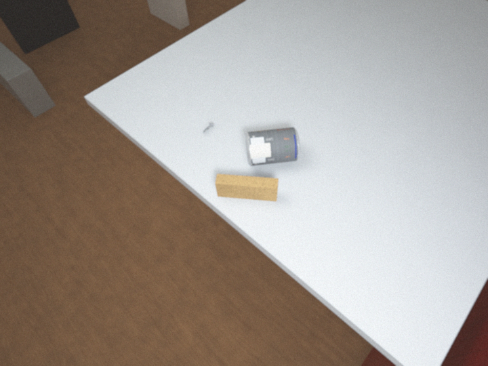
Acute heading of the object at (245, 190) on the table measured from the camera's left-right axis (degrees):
7
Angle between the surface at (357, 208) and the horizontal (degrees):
0
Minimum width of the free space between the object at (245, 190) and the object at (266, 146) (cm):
4.6
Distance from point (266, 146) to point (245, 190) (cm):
10.4
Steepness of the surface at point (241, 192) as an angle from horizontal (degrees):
90
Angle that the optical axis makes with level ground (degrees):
56
